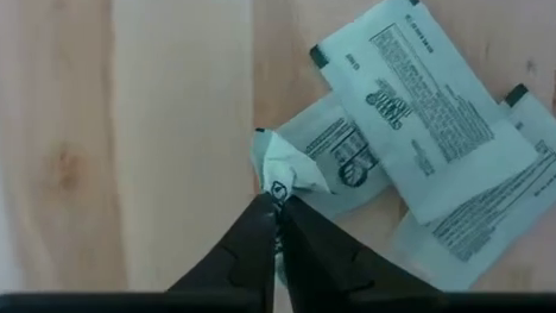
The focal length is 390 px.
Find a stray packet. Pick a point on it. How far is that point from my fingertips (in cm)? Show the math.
Where the fingertips would meet: at (278, 212), depth: about 11.0 cm
Stray packet: at (449, 148), depth: about 11.1 cm
Forward = object depth - fingertip depth = 11.1 - 11.0 = 0.1 cm
Right of the fingertips: about 5.0 cm
Down from the fingertips: about -1.8 cm
Total distance = sqrt(forward^2 + right^2 + down^2) = sqrt(0.1^2 + 5.0^2 + (-1.8)^2) = 5.3 cm
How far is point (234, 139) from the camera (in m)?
0.122
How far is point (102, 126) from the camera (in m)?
0.125
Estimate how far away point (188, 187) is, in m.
0.126
